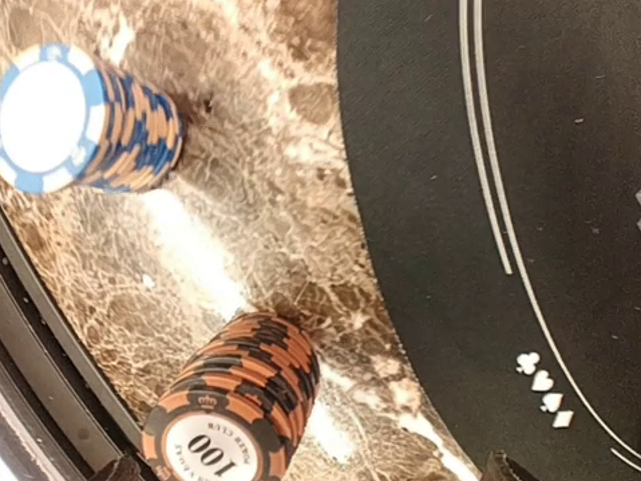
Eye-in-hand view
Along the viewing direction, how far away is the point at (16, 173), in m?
0.101 meters

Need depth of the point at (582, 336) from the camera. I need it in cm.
15.3 centimeters

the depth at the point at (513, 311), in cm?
15.4 centimeters

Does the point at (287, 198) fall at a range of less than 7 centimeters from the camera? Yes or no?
no

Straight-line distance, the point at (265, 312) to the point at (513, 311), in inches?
3.5 inches

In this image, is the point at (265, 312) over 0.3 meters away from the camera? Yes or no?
no

